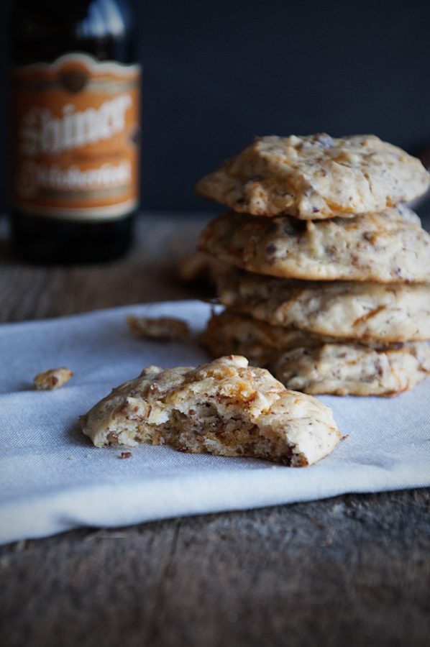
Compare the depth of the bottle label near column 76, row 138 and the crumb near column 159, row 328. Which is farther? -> the bottle label
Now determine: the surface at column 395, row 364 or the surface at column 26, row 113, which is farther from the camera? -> the surface at column 26, row 113
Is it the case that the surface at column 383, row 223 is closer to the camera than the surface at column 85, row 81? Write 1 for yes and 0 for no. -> 1
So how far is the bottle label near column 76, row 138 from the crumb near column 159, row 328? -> 147 mm
